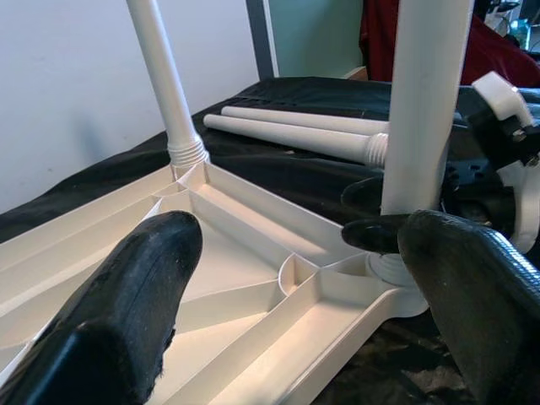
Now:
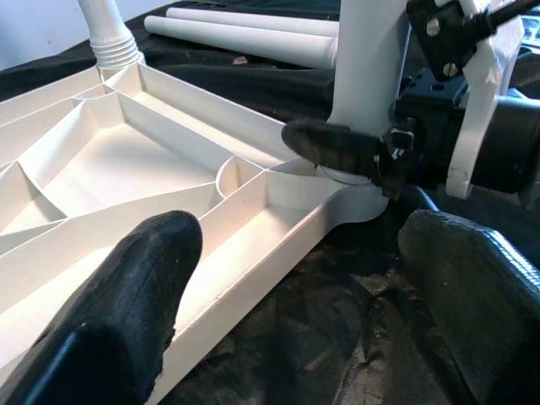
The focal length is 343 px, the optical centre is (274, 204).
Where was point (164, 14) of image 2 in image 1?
[220, 112]
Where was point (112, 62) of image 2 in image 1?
[184, 162]
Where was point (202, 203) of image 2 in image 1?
[266, 298]
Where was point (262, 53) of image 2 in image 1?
[308, 147]
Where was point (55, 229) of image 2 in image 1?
hidden
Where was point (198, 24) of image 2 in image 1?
[251, 122]
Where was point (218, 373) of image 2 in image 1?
out of view
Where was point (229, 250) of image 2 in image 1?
[289, 341]
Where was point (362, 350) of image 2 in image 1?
out of view
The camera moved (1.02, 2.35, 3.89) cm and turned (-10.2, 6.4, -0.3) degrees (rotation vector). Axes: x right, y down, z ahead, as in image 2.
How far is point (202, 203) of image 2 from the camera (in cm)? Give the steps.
Same point in image 1: (266, 298)
Lens distortion: small
Without the rotation = (266, 298) rotated by (10.2, -6.4, 0.3) degrees = (228, 235)
Disparity in y = 235 - 203 = 32 px
Pixels from centre = 235 - 204 = 31 px
Depth = (focal length * move down - pixels from centre * move ahead) / disparity = (343 * 2.35 - 31 * 3.89) / 32 = (806.05 - 120.59) / 32 = 685.46 / 32 = 21.4 cm
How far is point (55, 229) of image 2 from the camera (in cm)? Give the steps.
Same point in image 1: hidden, so can't triangulate
Estimated depth ≈ 19.1 cm
